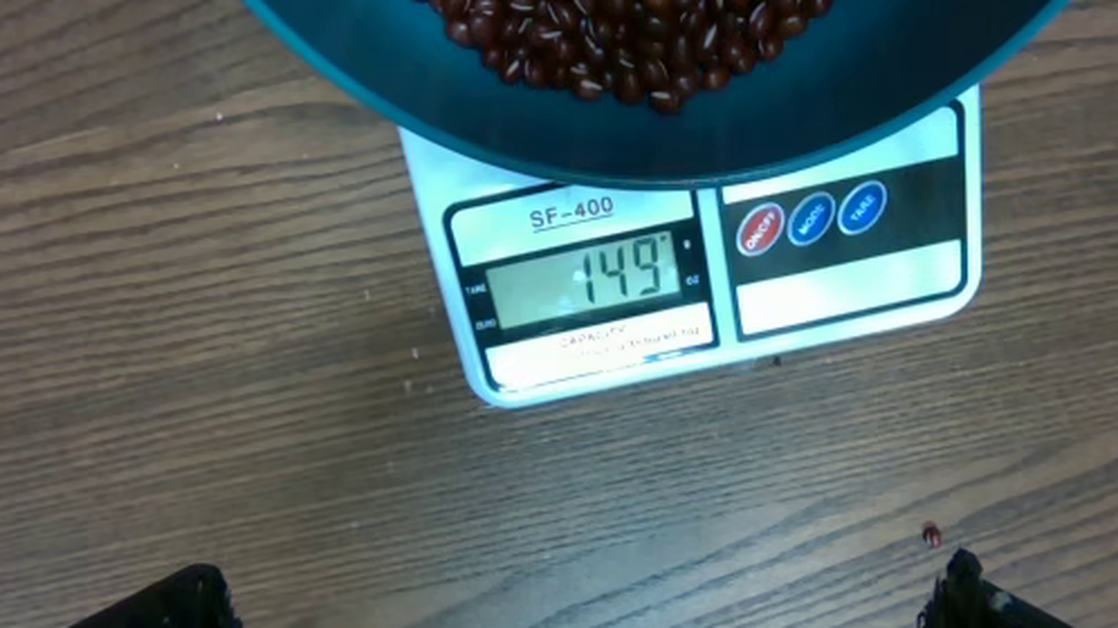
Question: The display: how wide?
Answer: 17 mm wide.

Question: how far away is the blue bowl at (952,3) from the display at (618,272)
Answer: About 101 mm.

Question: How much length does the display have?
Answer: Roughly 52 mm.

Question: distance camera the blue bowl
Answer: It's about 137 mm away.

